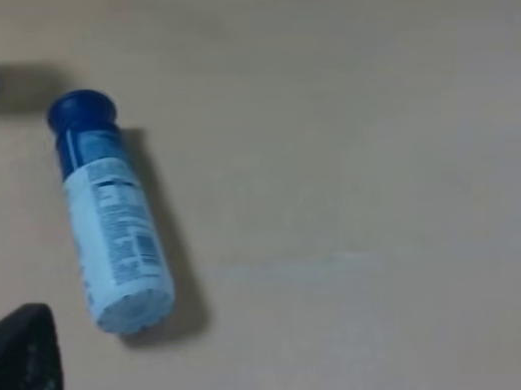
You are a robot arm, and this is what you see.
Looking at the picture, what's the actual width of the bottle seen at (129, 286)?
About 0.047 m
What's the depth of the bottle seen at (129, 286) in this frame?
About 0.348 m
